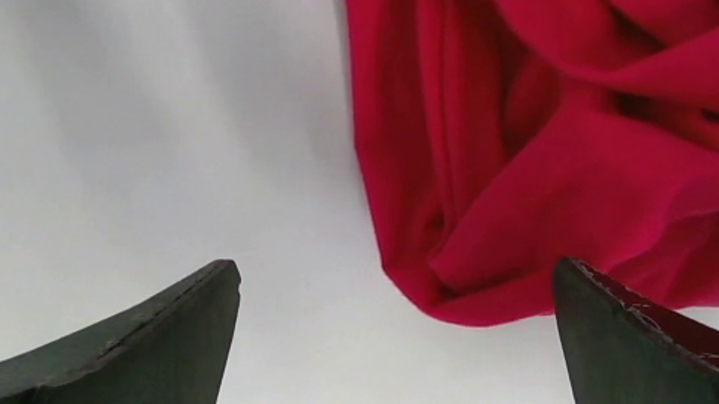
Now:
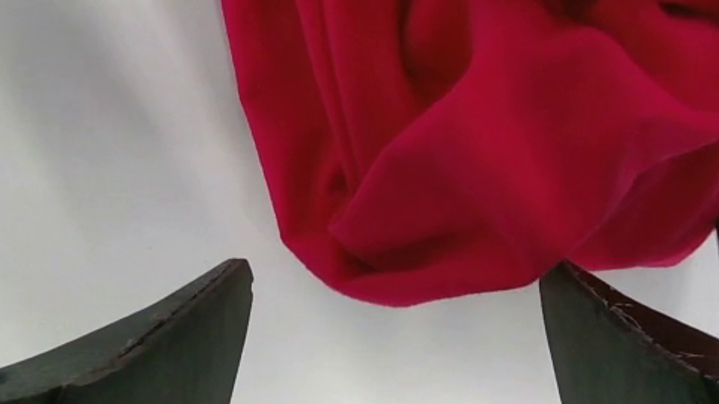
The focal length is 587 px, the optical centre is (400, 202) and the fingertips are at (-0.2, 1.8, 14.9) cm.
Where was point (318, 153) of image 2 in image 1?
[419, 199]
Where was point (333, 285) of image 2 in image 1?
[424, 309]
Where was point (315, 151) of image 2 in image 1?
[416, 198]
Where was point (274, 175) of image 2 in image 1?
[380, 216]
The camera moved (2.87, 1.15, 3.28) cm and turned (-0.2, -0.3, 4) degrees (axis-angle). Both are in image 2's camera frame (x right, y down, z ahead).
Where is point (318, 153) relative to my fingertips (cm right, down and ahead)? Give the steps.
Same point in image 1: (419, 199)
Lens distortion: small
Without the rotation = (419, 199) rotated by (0.2, 0.3, -4) degrees = (422, 196)
Shift in x = 422 - 318 = 104 px
Pixels from centre = 422 - 400 = 22 px
Depth = (focal length * move right - pixels from centre * move ahead) / shift = (587 * 2.87 - 22 * 3.28) / 104 = (1684.69 - 72.16) / 104 = 1612.53 / 104 = 15.5 cm
Right of the camera = (x - centre x) * depth / focal length = (318 - 400) * 15.5 / 587 = -2.2 cm
Down from the camera = (y - centre y) * depth / focal length = (153 - 202) * 15.5 / 587 = -1.3 cm
Offset = (right, down, depth) - fingertips = (-2.2, -1.3, 15.5) - (-0.2, 1.8, 14.9) = (-2.0, -3.1, 0.6) cm
Between the fingers? no
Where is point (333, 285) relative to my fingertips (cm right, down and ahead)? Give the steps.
Same point in image 1: (424, 309)
Lens distortion: small
Without the rotation = (424, 309) rotated by (0.2, 0.3, -4) degrees = (434, 305)
Shift in x = 434 - 333 = 101 px
Pixels from centre = 434 - 400 = 34 px
Depth = (focal length * move right - pixels from centre * move ahead) / shift = (587 * 2.87 - 34 * 3.28) / 101 = (1684.69 - 111.52) / 101 = 1573.17 / 101 = 15.6 cm
Right of the camera = (x - centre x) * depth / focal length = (333 - 400) * 15.6 / 587 = -1.8 cm
Down from the camera = (y - centre y) * depth / focal length = (285 - 202) * 15.6 / 587 = 2.2 cm
Offset = (right, down, depth) - fingertips = (-1.8, 2.2, 15.6) - (-0.2, 1.8, 14.9) = (-1.6, 0.4, 0.7) cm
Between the fingers? yes
